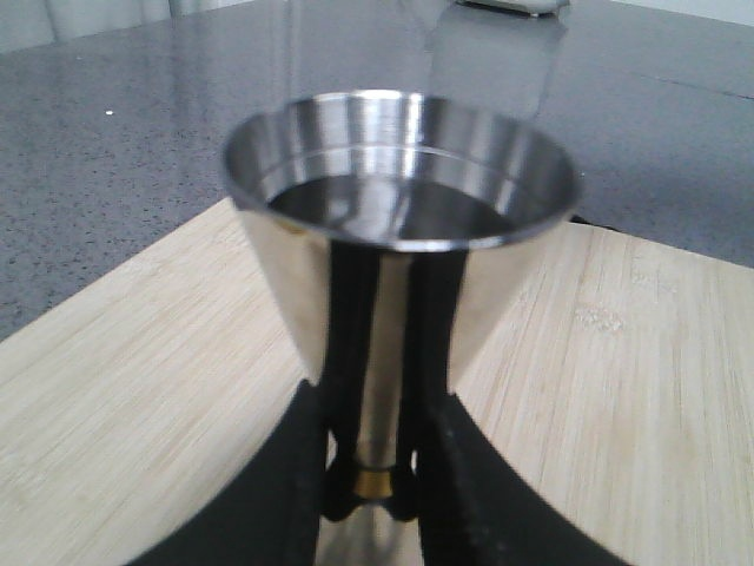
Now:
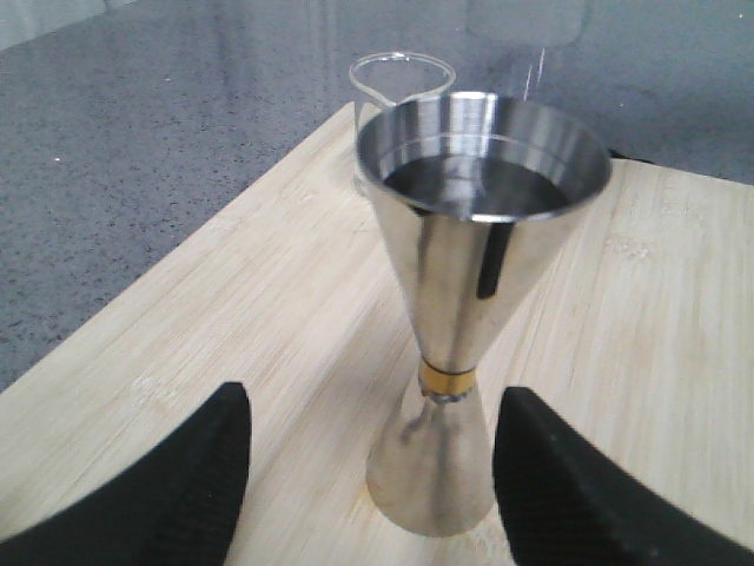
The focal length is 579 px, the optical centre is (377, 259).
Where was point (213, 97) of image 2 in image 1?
[156, 134]
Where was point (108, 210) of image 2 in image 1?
[12, 245]
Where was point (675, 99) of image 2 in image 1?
[637, 172]
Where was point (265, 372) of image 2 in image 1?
[165, 452]
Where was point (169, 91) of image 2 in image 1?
[107, 124]
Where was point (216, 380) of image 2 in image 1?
[100, 461]
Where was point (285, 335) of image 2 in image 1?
[198, 404]
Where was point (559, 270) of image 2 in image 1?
[525, 340]
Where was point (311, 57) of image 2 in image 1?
[268, 103]
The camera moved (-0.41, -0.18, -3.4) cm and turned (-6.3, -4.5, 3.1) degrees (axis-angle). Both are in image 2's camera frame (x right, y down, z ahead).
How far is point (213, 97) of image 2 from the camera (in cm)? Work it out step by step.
Match in image 1: (156, 134)
Lens distortion: small
Without the rotation = (156, 134) rotated by (6.3, 4.5, -3.1) degrees = (193, 81)
Shift in x = 193 - 213 = -20 px
Pixels from centre = 193 - 377 = -184 px
Depth = (focal length * move right - pixels from centre * move ahead) / shift = (579 * (-0.41) - (-184) * (-3.4)) / (-20) = (-237.39 - 625.6) / (-20) = -862.99 / (-20) = 43.1 cm
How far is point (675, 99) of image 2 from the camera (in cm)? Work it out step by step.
Match in image 1: (637, 172)
Lens distortion: small
Without the rotation = (637, 172) rotated by (6.3, 4.5, -3.1) degrees = (694, 84)
Shift in x = 694 - 675 = 19 px
Pixels from centre = 694 - 377 = 317 px
Depth = (focal length * move right - pixels from centre * move ahead) / shift = (579 * (-0.41) - 317 * (-3.4)) / 19 = (-237.39 - (-1077.8)) / 19 = 840.41 / 19 = 44.2 cm
